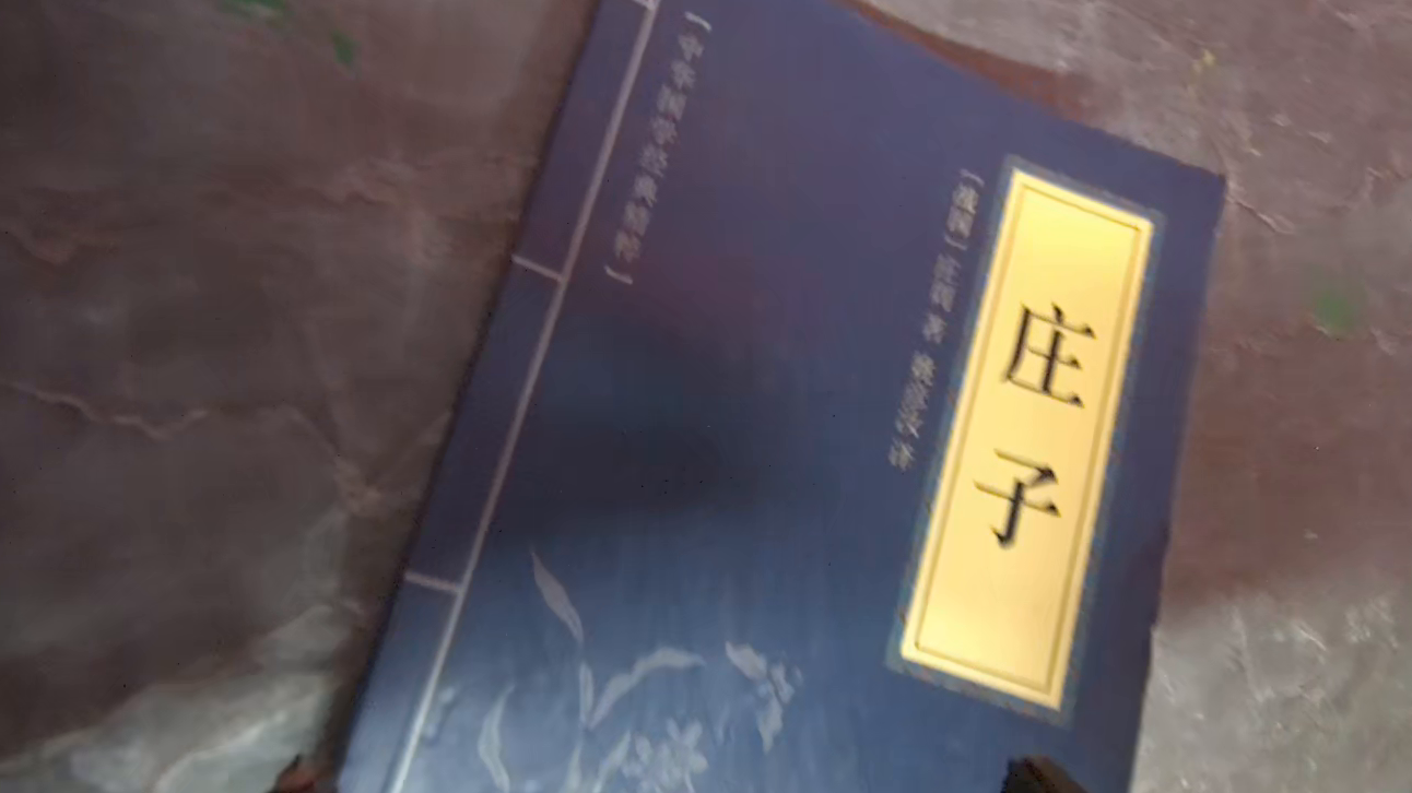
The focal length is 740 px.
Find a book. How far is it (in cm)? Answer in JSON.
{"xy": [788, 553], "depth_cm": 13.2}
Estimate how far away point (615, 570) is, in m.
0.12
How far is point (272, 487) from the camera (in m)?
0.12
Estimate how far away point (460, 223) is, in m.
0.13
